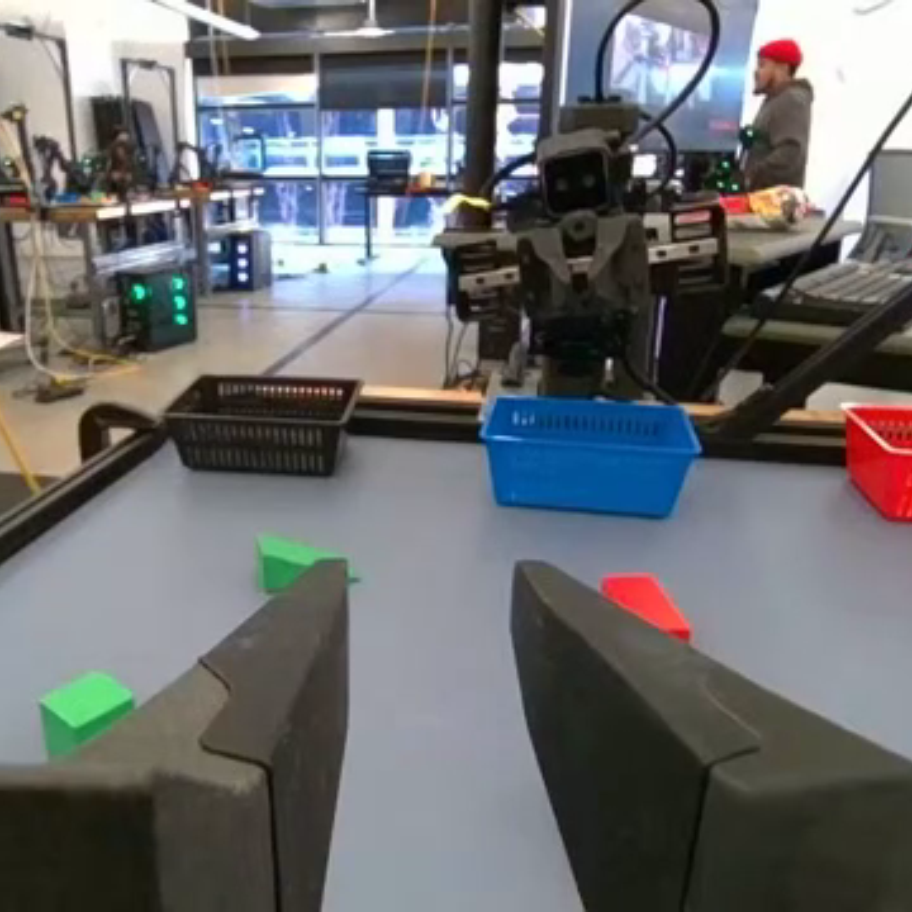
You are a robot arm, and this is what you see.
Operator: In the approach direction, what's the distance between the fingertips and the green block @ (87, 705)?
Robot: 19.1 cm.
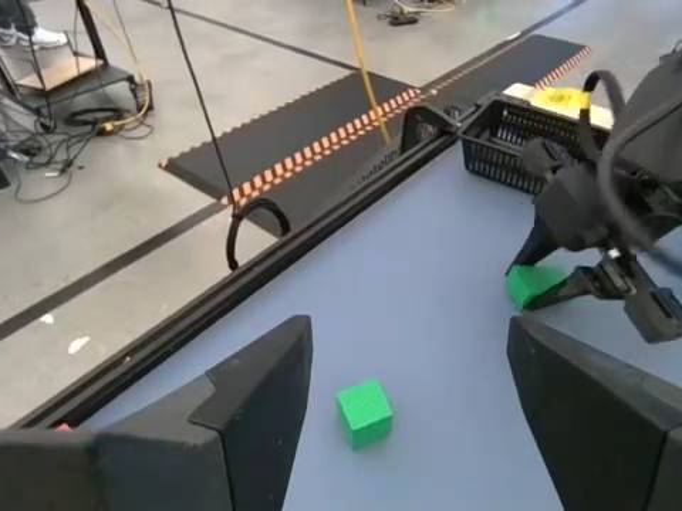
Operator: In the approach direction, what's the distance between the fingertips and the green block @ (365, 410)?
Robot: 15.3 cm.
